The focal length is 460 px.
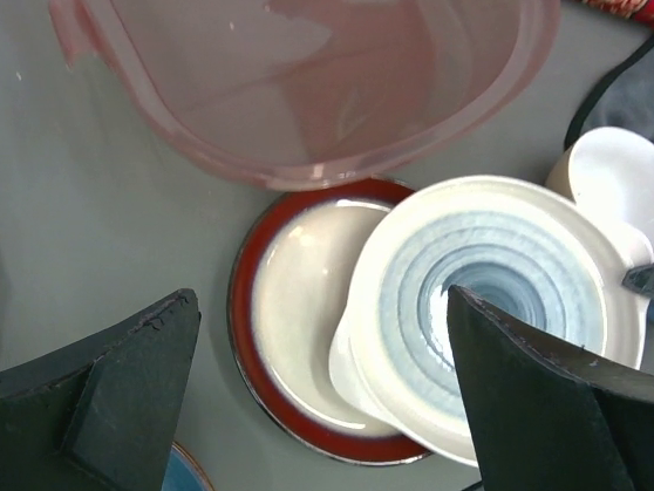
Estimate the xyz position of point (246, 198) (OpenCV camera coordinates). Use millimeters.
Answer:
(-60, -35, 339)

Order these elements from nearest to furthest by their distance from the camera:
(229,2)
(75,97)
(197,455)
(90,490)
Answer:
1. (90,490)
2. (197,455)
3. (75,97)
4. (229,2)

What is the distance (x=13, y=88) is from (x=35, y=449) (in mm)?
342

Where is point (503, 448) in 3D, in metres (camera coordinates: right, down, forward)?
(0.039, 0.045, 0.103)

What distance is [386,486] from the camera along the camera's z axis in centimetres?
30.3

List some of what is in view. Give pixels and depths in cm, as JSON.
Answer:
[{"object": "blue-ringed plate", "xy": [488, 252], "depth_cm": 31.9}]

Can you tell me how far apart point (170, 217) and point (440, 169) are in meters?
0.22

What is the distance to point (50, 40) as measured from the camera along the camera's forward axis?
0.34m

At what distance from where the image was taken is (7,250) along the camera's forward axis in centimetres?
28.6

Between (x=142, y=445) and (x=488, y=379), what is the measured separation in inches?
3.28

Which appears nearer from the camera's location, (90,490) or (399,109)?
(90,490)

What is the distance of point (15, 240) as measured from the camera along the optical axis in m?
0.29

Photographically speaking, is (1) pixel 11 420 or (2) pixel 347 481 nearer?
(1) pixel 11 420

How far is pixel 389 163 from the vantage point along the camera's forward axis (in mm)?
269

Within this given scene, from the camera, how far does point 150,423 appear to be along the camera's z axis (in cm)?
11.0

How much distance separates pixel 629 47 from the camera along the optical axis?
51.6 cm

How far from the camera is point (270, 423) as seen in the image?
0.971ft

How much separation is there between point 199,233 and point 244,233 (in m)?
0.03
